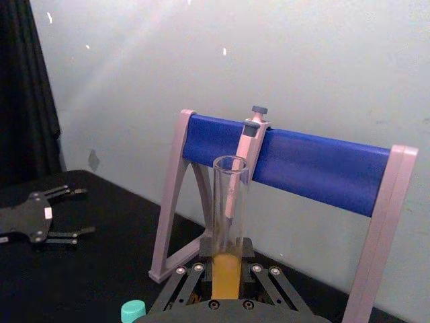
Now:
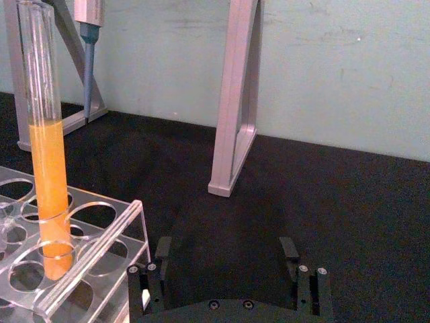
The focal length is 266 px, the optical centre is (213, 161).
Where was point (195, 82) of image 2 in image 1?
[306, 236]
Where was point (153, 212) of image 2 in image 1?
out of view
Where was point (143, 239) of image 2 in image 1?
out of view
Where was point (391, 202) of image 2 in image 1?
out of view
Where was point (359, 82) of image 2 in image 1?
out of view
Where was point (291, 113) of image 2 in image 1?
[416, 297]
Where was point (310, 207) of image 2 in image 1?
out of view
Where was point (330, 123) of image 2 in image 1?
out of view
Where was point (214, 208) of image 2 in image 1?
out of view
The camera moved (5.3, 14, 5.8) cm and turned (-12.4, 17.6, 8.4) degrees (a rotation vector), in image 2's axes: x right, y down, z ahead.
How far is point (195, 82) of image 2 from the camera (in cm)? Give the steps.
Same point in image 1: (306, 236)
Lens distortion: small
Without the rotation = (306, 236) rotated by (12.4, -17.6, -8.4) degrees = (224, 167)
Disparity in y = 167 - 82 = 85 px
Pixels from centre = 167 - 161 = 6 px
Depth = (focal length * move down - pixels from centre * move ahead) / disparity = (266 * 14 - 6 * 5.8) / 85 = (3724 - 34.8) / 85 = 3689.2 / 85 = 43.4 cm
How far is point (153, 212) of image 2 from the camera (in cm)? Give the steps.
Same point in image 1: out of view, so can't triangulate
Estimated depth: about 27.3 cm
